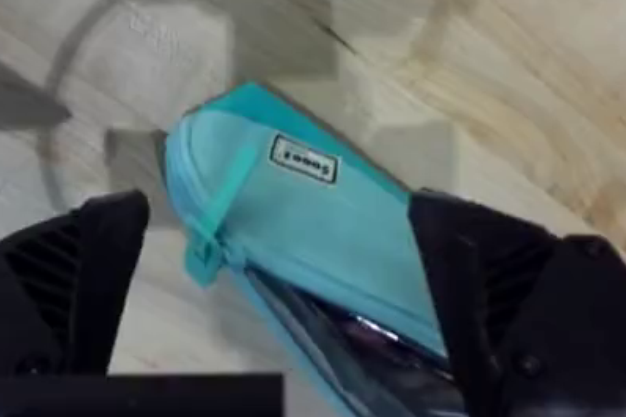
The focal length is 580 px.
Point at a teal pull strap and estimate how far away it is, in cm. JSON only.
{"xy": [202, 260], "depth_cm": 20.8}
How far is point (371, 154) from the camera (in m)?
0.313
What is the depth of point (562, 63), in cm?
31.1
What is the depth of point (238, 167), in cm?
24.3
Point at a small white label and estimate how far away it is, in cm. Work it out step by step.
Position in the image: (293, 156)
Edges: (272, 147), (338, 174)
Size in pixels = √((338 − 272)² + (174 − 147)²) = 71 px
Real size ≈ 3.2 cm
Distance = focal length × real size ÷ size in pixels = 580 × 3.2 ÷ 71 = 26.1 cm
